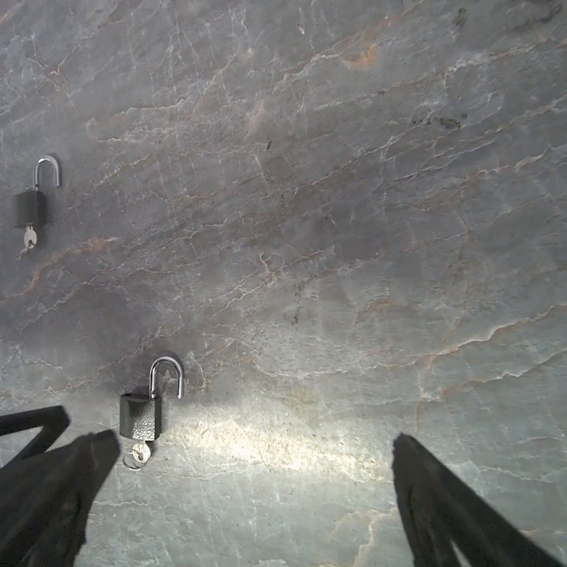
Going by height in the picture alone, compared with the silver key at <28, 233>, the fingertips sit lower.
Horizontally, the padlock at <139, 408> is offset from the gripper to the left.
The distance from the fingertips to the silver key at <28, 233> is 299 millimeters.
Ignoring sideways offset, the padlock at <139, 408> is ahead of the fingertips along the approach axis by 117 millimeters.
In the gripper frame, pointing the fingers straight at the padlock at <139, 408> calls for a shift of 79 millimeters to the left and 113 millimeters down.
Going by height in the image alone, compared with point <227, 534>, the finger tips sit higher.
